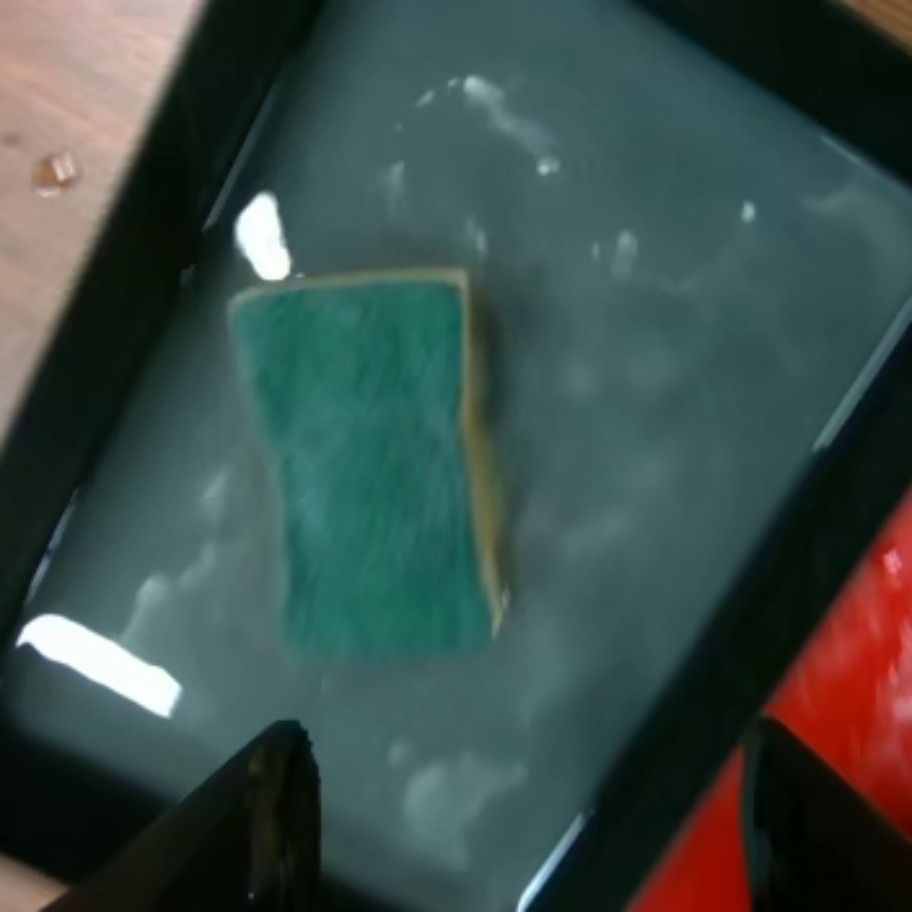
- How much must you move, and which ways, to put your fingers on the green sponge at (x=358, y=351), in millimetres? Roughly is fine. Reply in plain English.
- To get to the green sponge at (x=358, y=351): 39 millimetres to the left, 11 millimetres up and 115 millimetres forward.
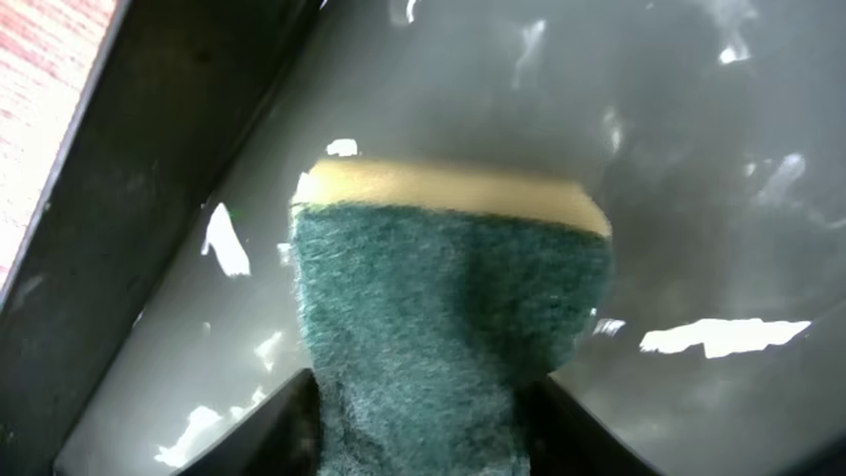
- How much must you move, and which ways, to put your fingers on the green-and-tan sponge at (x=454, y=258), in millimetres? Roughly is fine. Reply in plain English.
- To get to the green-and-tan sponge at (x=454, y=258): 6 millimetres to the right, 38 millimetres up and 9 millimetres back.
